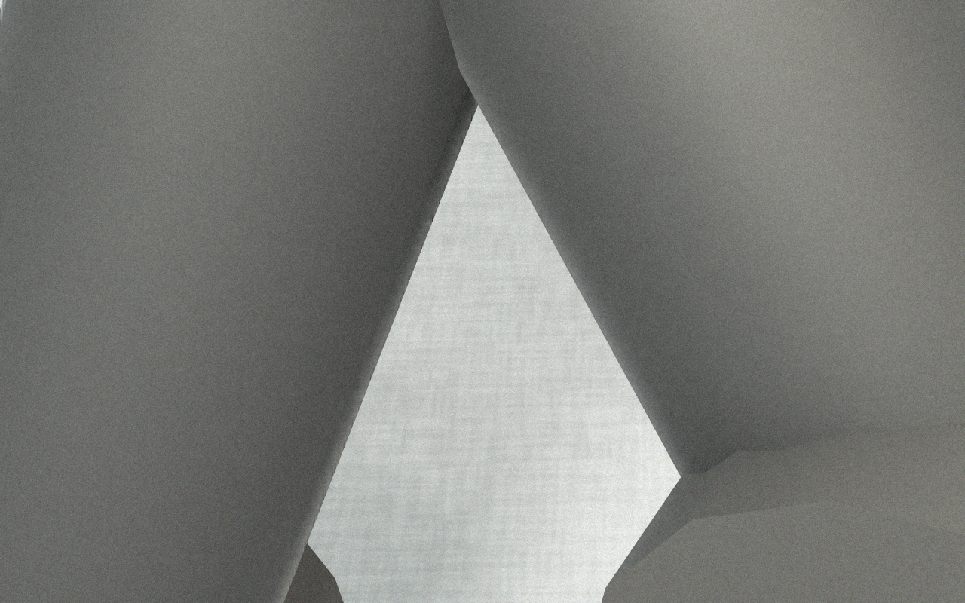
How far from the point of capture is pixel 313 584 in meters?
0.420

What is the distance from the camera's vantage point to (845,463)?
29.1cm

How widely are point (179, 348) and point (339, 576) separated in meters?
0.330

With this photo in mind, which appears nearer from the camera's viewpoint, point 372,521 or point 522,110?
point 522,110

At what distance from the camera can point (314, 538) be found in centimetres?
65.8

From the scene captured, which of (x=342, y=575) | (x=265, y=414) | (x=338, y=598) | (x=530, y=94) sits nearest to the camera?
(x=530, y=94)

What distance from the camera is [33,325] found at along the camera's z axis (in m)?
0.325

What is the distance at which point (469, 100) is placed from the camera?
0.327m

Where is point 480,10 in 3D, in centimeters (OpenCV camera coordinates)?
(0.0, -4.0, 29.2)

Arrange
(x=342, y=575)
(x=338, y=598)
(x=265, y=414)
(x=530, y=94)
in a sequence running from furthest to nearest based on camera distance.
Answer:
1. (x=342, y=575)
2. (x=338, y=598)
3. (x=265, y=414)
4. (x=530, y=94)

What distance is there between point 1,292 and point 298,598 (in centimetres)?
11.4

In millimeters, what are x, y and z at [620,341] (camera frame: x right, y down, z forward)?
(21, 6, 320)

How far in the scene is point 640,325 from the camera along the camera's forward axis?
30.8cm

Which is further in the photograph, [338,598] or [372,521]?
[372,521]

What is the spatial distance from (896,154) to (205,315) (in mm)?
105

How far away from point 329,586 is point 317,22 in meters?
0.161

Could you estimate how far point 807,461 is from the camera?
0.973ft

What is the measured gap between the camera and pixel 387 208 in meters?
0.322

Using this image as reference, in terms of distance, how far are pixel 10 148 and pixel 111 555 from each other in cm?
6.8

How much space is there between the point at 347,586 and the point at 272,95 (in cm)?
35.8

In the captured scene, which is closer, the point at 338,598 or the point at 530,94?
the point at 530,94

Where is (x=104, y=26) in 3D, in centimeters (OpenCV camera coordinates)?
(-5.4, -3.9, 30.1)

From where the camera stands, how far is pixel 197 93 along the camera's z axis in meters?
0.300
